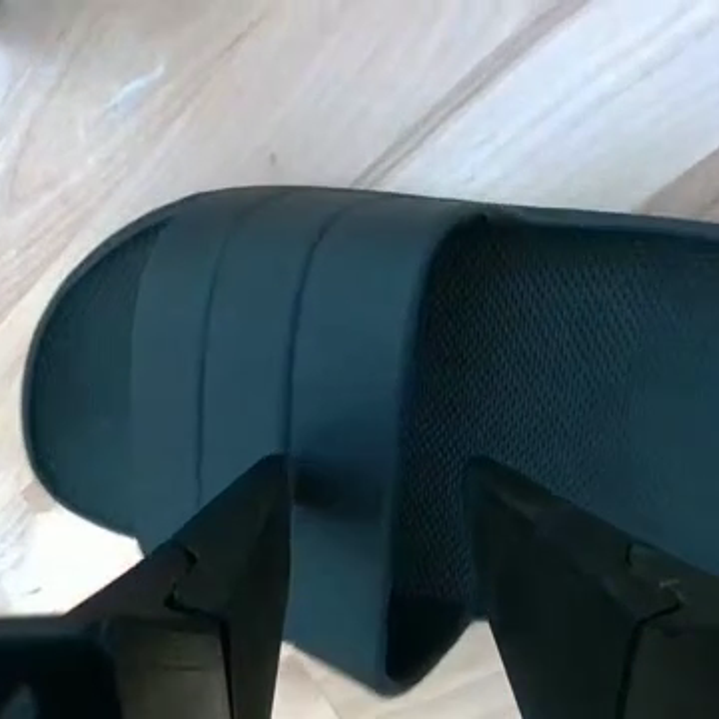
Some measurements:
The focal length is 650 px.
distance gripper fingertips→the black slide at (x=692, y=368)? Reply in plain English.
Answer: Measured from the fingertips, the black slide at (x=692, y=368) is 6.6 cm away.
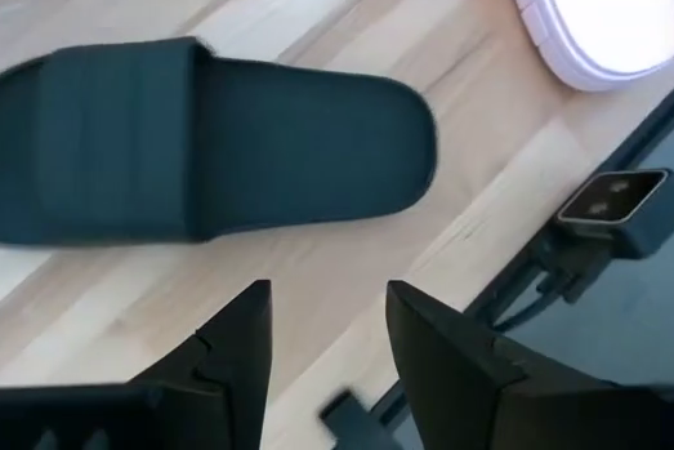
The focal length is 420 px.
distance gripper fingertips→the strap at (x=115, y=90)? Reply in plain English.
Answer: Measured from the fingertips, the strap at (x=115, y=90) is 12.6 cm away.
